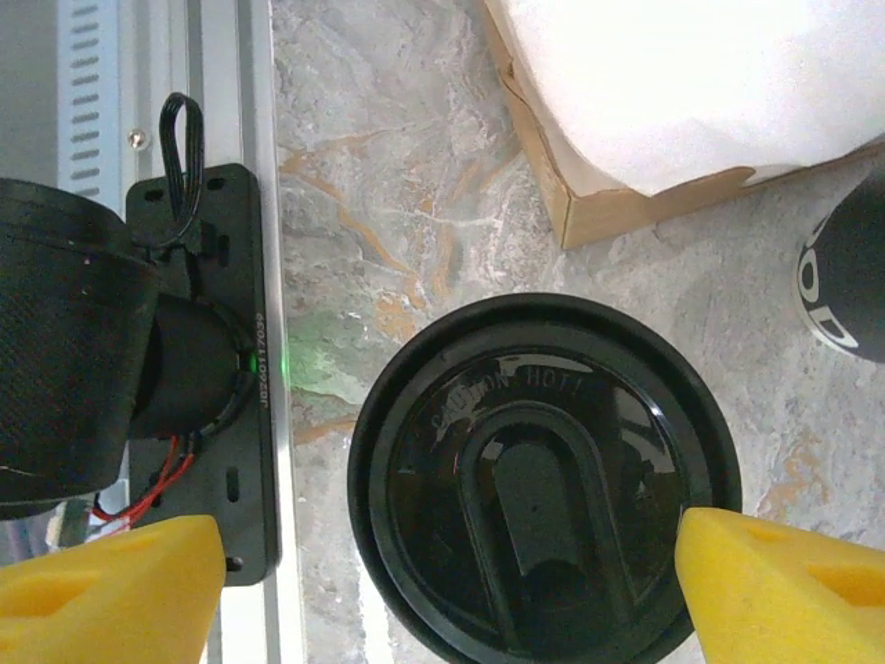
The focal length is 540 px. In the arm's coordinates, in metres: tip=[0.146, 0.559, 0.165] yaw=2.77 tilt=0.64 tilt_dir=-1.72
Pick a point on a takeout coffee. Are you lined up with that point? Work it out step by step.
Takeout coffee: at (539, 471)
Where the gripper would land, going straight down: (467, 516)
Offset right in the image ≈ 0.016 m
Offset up in the image ≈ 0.009 m
Image right, in the arm's axes = (cos(yaw), sin(yaw)) = (cos(2.77), sin(2.77)) = (-0.932, 0.363)
Image up, in the arm's axes = (-sin(yaw), cos(yaw)) = (-0.363, -0.932)
Move = offset right × image right + offset up × image up = 0.016 × (-0.932, 0.363) + 0.009 × (-0.363, -0.932) = (-0.018, -0.003) m
Target = tip + move = (0.146, 0.559) + (-0.018, -0.003) = (0.128, 0.556) m
Distance to move = √((-0.018)² + (-0.003)²) = 0.018 m
Lined up (within 0.02 m)? 0.018 < 0.02, so yes
